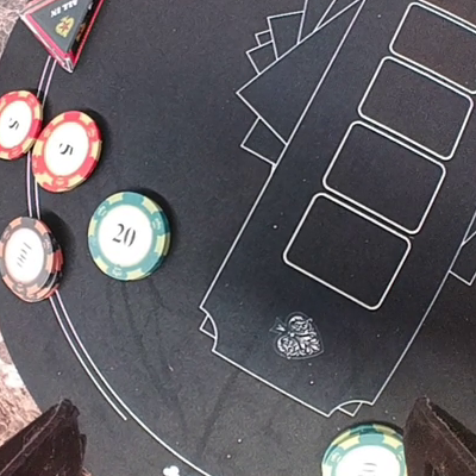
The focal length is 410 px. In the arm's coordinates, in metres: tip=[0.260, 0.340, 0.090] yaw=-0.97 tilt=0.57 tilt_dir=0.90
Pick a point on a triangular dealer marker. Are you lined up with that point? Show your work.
Triangular dealer marker: pixel (58, 17)
Where the gripper would land: (276, 363)
Offset right in the picture: about -0.121 m
Offset up in the picture: about 0.182 m
Picture right, in the arm's axes = (cos(yaw), sin(yaw)) = (cos(-0.97), sin(-0.97)) = (0.565, -0.825)
Picture up, in the arm's axes = (-sin(yaw), cos(yaw)) = (0.825, 0.565)
Move = offset right * picture right + offset up * picture up = -0.121 * (0.565, -0.825) + 0.182 * (0.825, 0.565) = (0.082, 0.203) m
New position = tip + move = (0.260, 0.340) + (0.082, 0.203) = (0.342, 0.543) m
Distance to move = sqrt(0.082^2 + 0.203^2) = 0.219 m
Lined up (within 0.02 m)? 0.219 >= 0.02, so no
